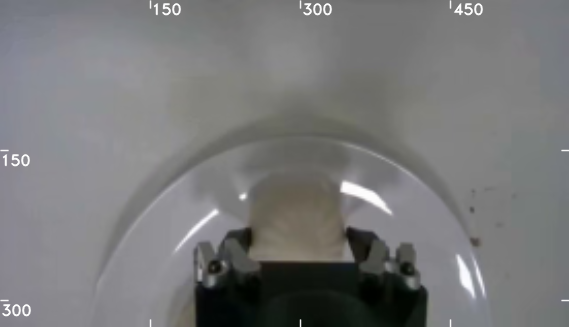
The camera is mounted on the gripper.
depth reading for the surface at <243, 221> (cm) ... 24.0
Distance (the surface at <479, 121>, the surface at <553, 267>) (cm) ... 15.5
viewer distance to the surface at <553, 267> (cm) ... 27.4
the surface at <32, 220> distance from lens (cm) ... 22.7
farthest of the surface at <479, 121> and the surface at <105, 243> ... surface at <479, 121>
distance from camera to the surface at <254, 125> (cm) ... 24.7
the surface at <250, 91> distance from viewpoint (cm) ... 24.8
